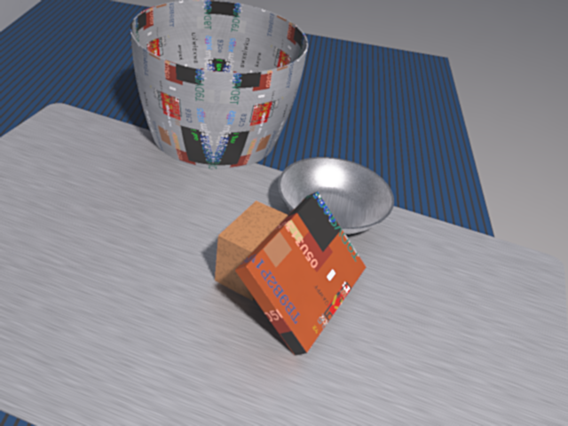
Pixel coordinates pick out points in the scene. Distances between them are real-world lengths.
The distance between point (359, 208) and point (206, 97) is 22.2 cm.
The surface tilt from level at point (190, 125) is 80°.
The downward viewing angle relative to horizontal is 39°.
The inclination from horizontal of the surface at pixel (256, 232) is 0°.
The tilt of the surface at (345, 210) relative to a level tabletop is 0°.
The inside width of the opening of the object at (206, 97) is 20.9 cm.
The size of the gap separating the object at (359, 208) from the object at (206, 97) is 5.0 cm.
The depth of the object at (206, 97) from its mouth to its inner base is 13.8 cm.
